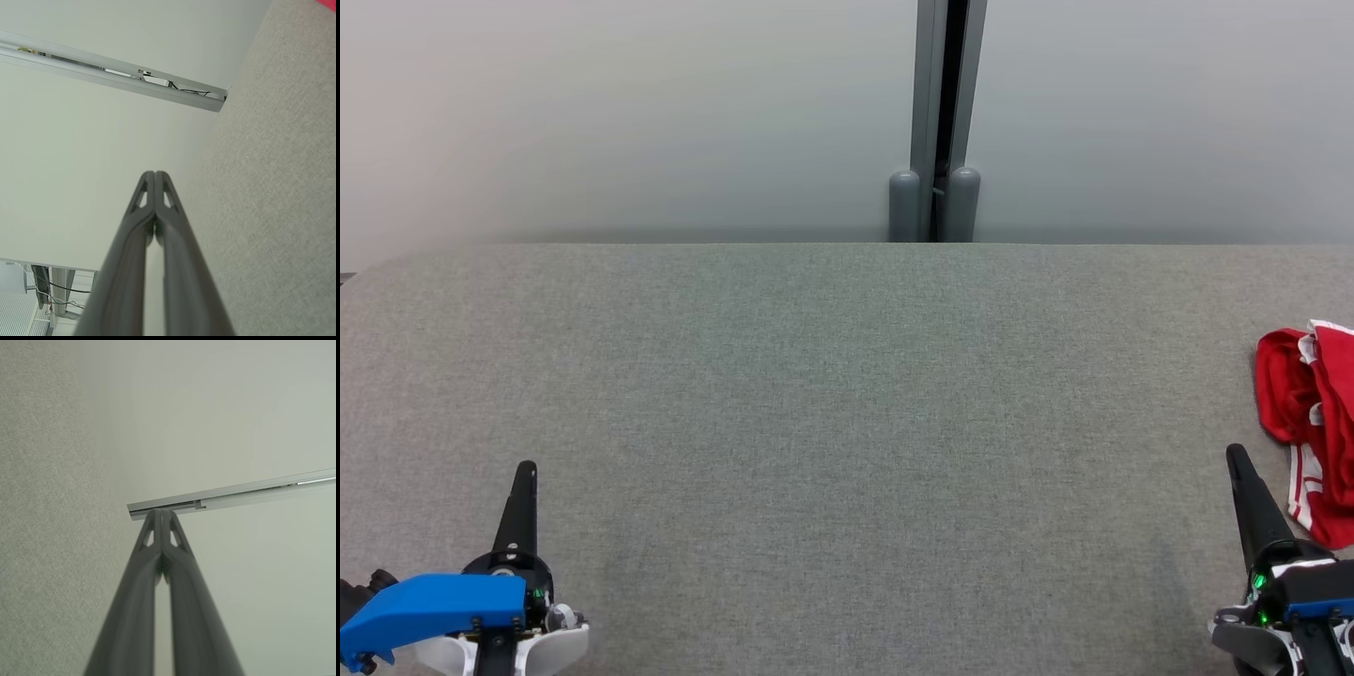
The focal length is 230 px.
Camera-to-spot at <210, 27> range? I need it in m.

0.555 meters

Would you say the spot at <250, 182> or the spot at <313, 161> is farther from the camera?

the spot at <250, 182>

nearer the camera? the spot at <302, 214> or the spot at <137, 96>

the spot at <302, 214>

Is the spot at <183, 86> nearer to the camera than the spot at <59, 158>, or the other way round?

the spot at <183, 86>

